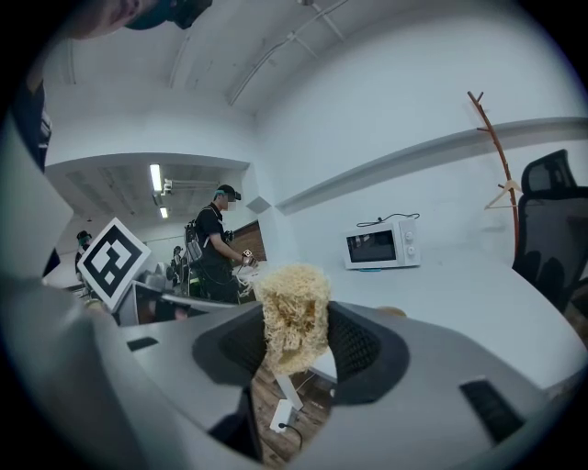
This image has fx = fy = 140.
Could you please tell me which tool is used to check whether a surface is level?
A spirit level
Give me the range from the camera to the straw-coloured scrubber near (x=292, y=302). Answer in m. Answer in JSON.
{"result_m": 0.10}
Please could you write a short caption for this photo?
A gripper holds a straw-coloured, noodle-like block in a bright white workspace.
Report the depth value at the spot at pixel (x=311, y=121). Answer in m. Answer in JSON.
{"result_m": 1.23}
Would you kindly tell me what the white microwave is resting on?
The microwave is on the white table.
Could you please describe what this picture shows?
A wide-angle view from a gripper shows a pale yellow, tangled, noodle-like block between its dark jaws, with a white table, a microwave and people in a white room beyond.
